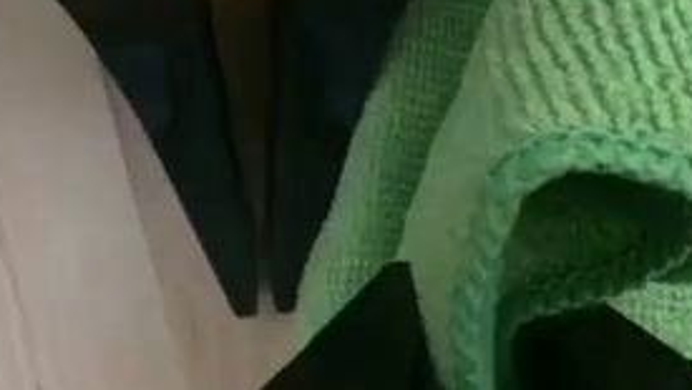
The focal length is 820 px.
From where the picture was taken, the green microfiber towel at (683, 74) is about 8.3 centimeters away.
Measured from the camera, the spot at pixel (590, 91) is 8.2 centimeters away.
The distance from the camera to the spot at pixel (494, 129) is 8.6 centimeters.
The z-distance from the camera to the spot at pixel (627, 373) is 7.4 centimeters.
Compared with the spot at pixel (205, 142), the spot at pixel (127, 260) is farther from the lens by 2.4 centimeters.
